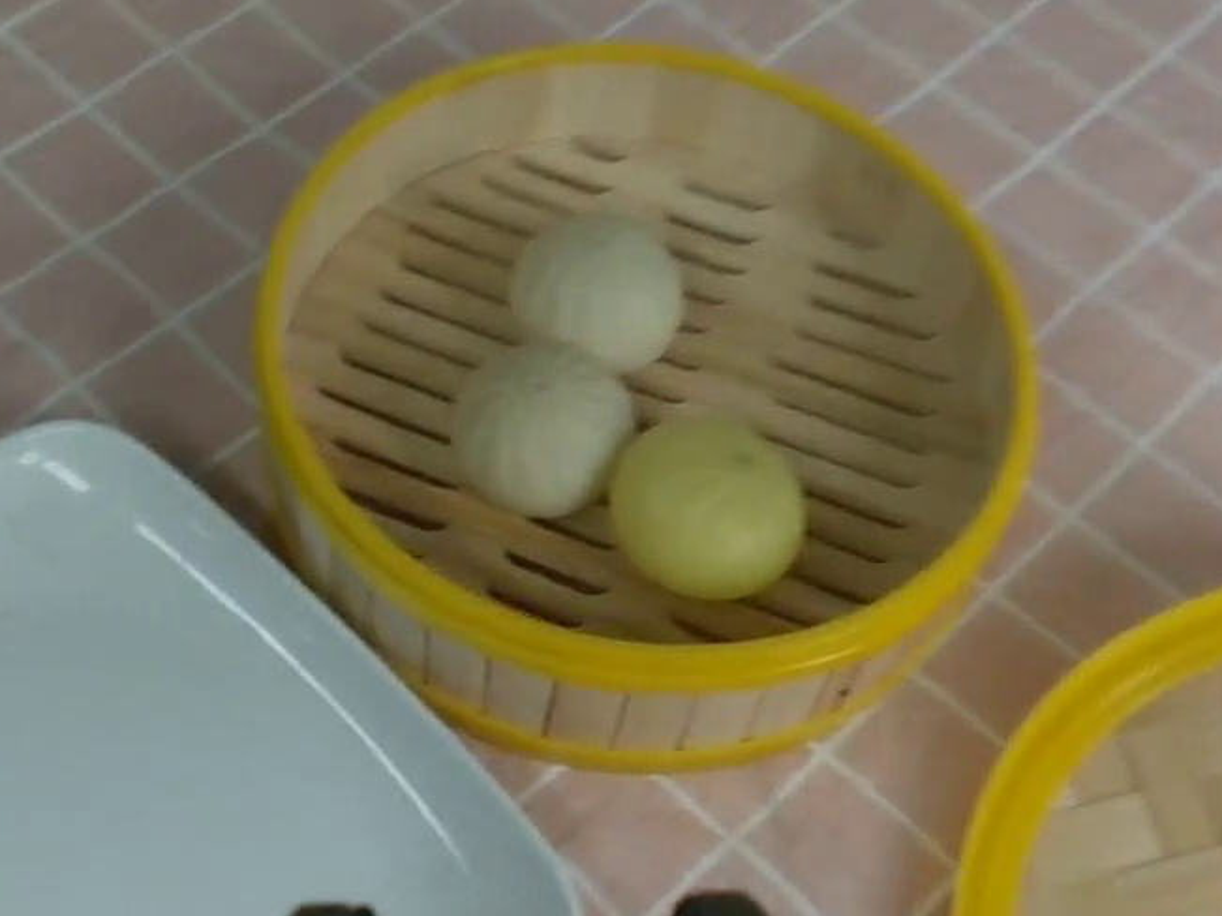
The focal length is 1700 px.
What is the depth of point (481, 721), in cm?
48.3
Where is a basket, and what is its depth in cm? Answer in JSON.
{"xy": [849, 346], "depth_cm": 53.8}
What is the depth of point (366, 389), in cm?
52.4
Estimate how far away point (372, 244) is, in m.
0.550
